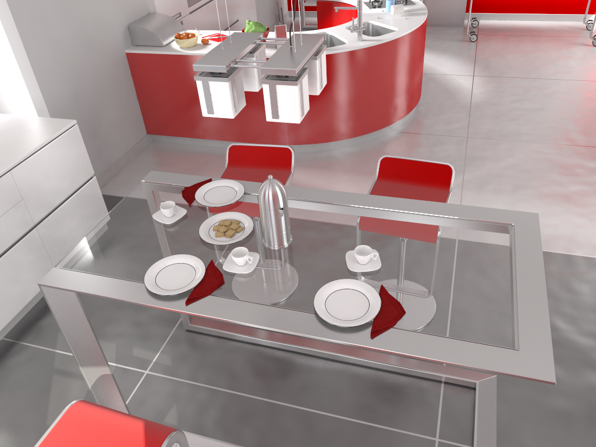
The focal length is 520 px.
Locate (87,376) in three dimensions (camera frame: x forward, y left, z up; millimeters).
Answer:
(2160, 883, -642)

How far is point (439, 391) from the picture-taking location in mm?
2524

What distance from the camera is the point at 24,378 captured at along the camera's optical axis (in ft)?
9.05

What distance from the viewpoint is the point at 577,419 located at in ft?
7.74

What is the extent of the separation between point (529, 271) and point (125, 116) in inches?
149

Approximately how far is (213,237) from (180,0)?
3.97 meters

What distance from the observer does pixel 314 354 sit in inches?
108

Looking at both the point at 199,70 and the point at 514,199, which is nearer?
the point at 199,70

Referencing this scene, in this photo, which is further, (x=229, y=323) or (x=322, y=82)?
(x=229, y=323)

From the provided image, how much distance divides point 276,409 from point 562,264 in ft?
6.50

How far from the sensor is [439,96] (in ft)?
17.5

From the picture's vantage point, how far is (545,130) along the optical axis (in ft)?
15.1

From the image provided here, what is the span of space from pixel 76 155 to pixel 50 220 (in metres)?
0.46

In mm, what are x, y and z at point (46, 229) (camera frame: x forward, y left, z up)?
(3160, 1541, -37)

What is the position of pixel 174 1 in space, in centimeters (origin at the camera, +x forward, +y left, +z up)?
(505, 120, 217)

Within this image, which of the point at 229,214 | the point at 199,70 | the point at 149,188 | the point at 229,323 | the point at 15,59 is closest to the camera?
the point at 199,70

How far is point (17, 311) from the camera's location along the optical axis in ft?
9.92

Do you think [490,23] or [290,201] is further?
[490,23]

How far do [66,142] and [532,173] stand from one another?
11.1ft

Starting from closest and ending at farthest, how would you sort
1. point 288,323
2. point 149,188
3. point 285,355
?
point 288,323
point 149,188
point 285,355

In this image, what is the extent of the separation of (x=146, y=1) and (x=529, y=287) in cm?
423

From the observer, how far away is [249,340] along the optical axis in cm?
283

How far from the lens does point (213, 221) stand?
6.77 feet
